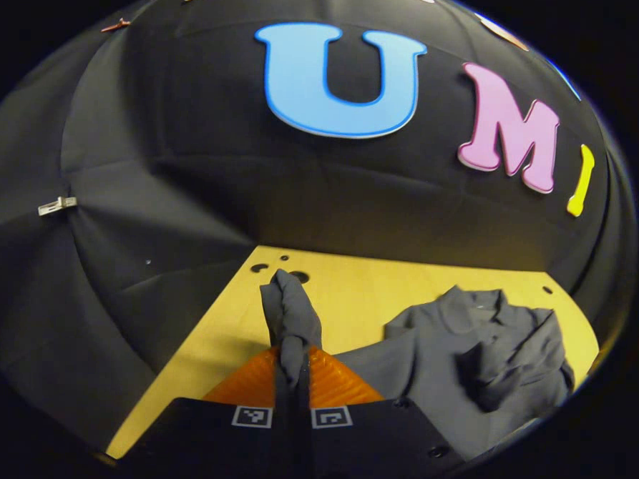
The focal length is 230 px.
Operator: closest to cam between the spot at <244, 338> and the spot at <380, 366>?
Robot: the spot at <380, 366>
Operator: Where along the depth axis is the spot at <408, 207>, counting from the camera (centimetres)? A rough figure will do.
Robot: 49 cm
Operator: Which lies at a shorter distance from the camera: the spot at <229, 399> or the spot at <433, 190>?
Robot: the spot at <229, 399>
